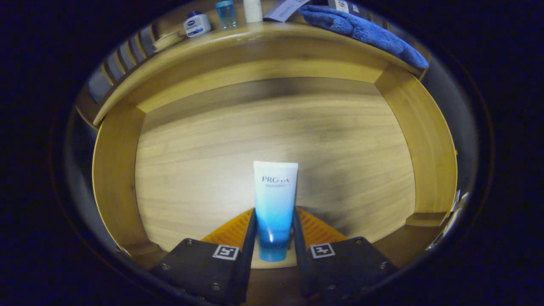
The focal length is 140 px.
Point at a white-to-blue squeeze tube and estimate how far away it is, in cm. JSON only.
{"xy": [275, 200], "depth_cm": 11.7}
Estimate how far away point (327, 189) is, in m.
0.149
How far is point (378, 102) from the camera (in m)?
0.185
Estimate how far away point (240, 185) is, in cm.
15.2
